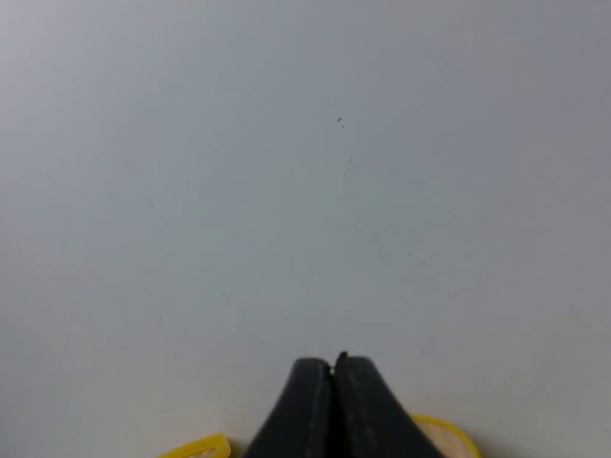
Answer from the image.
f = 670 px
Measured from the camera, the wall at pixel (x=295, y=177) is 698 millimeters away.
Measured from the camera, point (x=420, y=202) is 657 millimeters away.
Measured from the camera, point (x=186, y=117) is 720 millimeters away.
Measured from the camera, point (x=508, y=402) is 691 millimeters away.
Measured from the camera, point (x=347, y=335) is 740 millimeters away.
